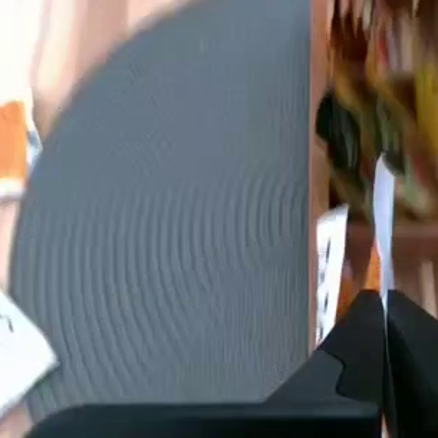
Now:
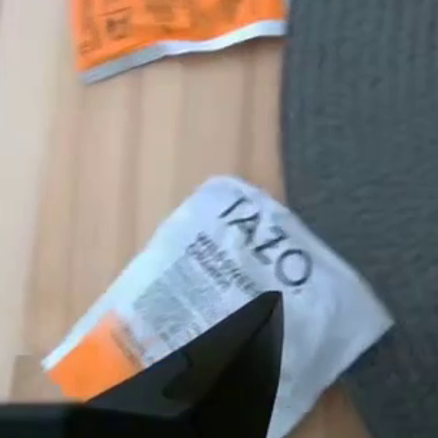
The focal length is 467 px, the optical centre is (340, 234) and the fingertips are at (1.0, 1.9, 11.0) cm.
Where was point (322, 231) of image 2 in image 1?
[24, 308]
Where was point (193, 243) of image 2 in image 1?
out of view
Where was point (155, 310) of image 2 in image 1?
out of view
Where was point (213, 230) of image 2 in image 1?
out of view
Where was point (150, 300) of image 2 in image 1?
out of view
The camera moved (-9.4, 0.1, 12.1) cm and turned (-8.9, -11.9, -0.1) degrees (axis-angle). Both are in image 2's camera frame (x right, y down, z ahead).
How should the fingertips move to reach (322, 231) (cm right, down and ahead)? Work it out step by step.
In image 1: (24, 308)
Lens distortion: small
Without the rotation = (24, 308) rotated by (8.9, 11.9, 0.1) degrees = (152, 230)
Parallax in x = 152 - 322 = -170 px
Pixels from centre = 152 - 340 = -188 px
Depth = (focal length * move right - pixels from centre * move ahead) / parallax = (467 * (-9.4) - (-188) * 12.1) / (-170) = (-4389.8 - (-2274.8)) / (-170) = -2115 / (-170) = 12.4 cm
Right of the camera = (x - centre x) * depth / focal length = (322 - 340) * 12.4 / 467 = -0.5 cm
Down from the camera = (y - centre y) * depth / focal length = (231 - 234) * 12.4 / 467 = -0.1 cm
Offset = (right, down, depth) - fingertips = (-0.5, -0.1, 12.4) - (1.0, 1.9, 11.0) = (-1.5, -2.0, 1.4) cm
Between the fingers? no
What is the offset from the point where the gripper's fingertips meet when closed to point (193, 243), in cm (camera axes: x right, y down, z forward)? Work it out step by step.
In image 1: out of view, so can't triangulate
Estimated depth: about 12.3 cm
Right of the camera = (x - centre x) * depth / focal length = (193 - 340) * 12.3 / 467 = -3.9 cm
Down from the camera = (y - centre y) * depth / focal length = (243 - 234) * 12.3 / 467 = 0.2 cm
Offset = (right, down, depth) - fingertips = (-3.9, 0.2, 12.3) - (1.0, 1.9, 11.0) = (-4.9, -1.7, 1.3) cm
Between the fingers? no
